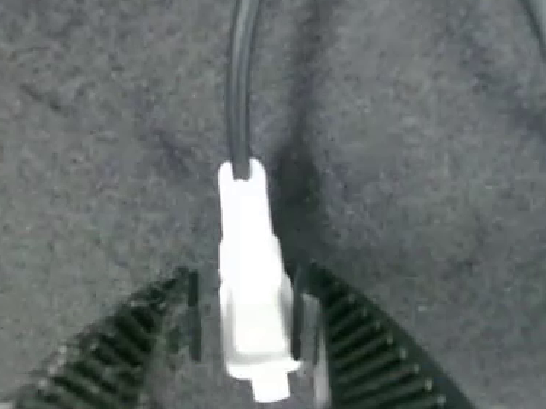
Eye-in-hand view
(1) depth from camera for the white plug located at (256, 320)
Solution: 11.6 centimeters, roughly.
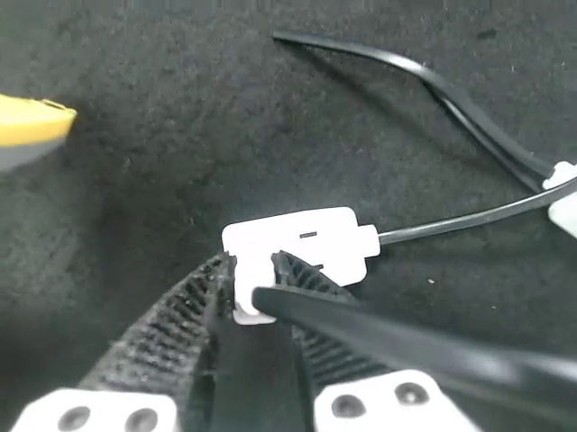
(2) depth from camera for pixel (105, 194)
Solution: 17.0 centimeters, roughly.
